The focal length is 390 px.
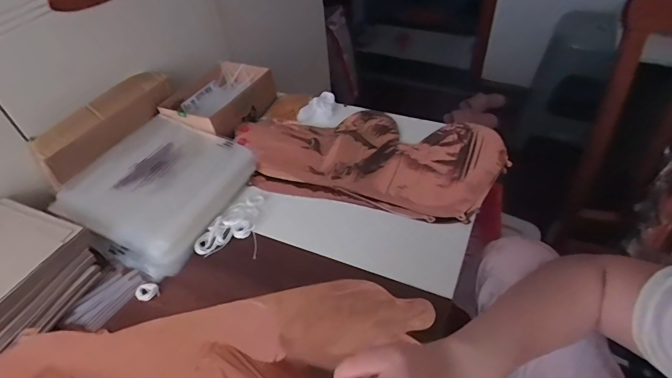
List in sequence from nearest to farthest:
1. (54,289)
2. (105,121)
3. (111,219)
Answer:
1. (54,289)
2. (111,219)
3. (105,121)

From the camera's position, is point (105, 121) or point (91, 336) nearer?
point (91, 336)

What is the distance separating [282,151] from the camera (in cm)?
67.6

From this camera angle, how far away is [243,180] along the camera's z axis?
629 mm

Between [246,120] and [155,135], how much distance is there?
157 millimetres

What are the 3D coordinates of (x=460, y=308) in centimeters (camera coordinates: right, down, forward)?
(22.7, 21.7, 71.6)

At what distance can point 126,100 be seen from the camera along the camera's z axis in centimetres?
63.9

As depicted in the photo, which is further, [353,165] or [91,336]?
[353,165]

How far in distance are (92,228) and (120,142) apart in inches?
6.42

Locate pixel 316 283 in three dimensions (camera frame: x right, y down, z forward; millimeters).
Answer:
(-25, 120, 502)

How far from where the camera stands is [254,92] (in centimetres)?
73.0

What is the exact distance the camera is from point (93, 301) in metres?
0.50

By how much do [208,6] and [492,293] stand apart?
0.74 meters

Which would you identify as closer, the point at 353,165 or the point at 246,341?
the point at 246,341

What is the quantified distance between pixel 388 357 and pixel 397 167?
1.293ft

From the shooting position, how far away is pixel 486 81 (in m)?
2.42

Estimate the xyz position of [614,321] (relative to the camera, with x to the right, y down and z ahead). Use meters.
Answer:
(0.255, 0.121, 0.360)

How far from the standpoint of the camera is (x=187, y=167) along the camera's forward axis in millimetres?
614

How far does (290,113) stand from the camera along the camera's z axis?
0.76 m

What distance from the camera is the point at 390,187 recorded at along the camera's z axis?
1.986 ft

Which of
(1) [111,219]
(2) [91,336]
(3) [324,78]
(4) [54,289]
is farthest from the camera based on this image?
(3) [324,78]

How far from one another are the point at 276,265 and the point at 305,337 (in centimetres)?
10.8

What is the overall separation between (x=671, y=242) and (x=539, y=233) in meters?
0.31
